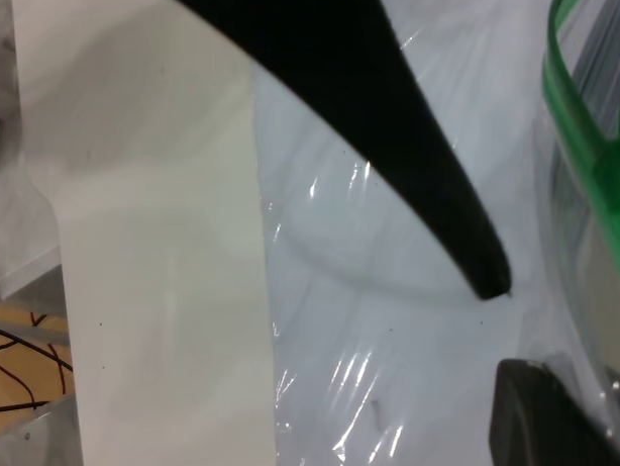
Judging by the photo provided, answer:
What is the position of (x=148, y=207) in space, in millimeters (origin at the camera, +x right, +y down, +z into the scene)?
(-95, -15, 364)

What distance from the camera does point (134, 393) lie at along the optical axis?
1.084ft

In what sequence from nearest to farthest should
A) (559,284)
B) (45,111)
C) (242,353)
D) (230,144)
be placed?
1. (559,284)
2. (242,353)
3. (230,144)
4. (45,111)

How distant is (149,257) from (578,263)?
23.1 centimetres

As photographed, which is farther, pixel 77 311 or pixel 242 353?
pixel 77 311

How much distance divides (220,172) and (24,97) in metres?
0.217

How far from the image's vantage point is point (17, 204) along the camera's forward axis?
3.176 ft

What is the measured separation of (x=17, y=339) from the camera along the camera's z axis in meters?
1.031

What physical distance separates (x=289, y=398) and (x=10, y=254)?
2.650 ft

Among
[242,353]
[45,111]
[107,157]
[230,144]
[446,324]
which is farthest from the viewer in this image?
[45,111]

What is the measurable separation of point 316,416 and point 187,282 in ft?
0.351

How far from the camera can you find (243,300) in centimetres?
31.0

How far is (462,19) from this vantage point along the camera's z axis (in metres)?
0.285

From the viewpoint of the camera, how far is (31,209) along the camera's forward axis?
944 mm

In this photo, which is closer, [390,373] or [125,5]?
[390,373]

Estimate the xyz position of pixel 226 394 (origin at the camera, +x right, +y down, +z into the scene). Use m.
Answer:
(-0.041, 0.079, 0.300)

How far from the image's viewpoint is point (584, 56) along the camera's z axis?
8.92 inches

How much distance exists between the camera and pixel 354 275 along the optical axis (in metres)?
0.281

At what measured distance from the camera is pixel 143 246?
0.357 metres

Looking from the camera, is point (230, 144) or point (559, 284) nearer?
point (559, 284)

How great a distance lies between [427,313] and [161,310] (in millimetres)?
153

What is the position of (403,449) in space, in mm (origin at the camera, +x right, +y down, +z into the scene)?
(38, 87, 249)
